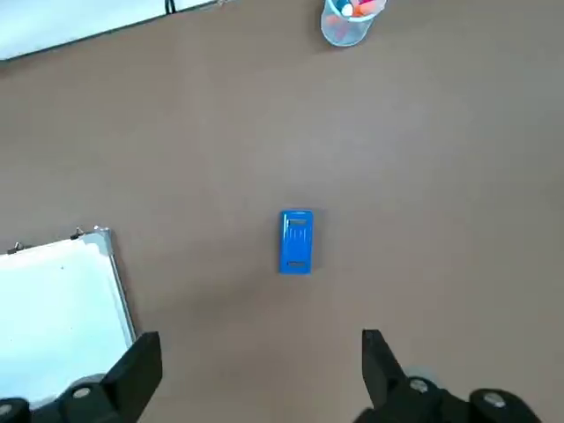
In 3D, how far are the fingertips from the blue eraser at (296, 222) (cm)? Leave out the unit.
=> 42.6
